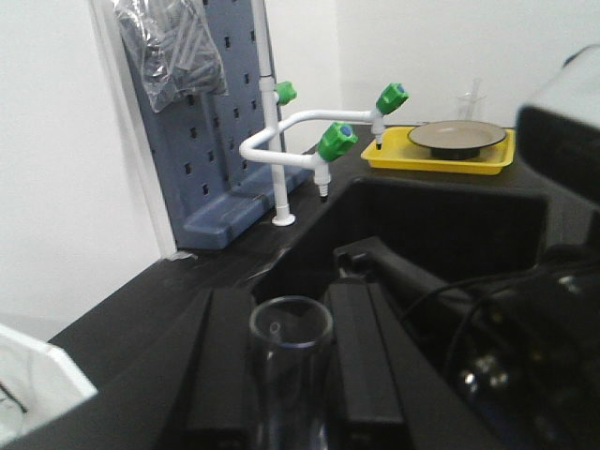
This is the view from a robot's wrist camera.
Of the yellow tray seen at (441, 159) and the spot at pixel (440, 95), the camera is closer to the yellow tray seen at (441, 159).
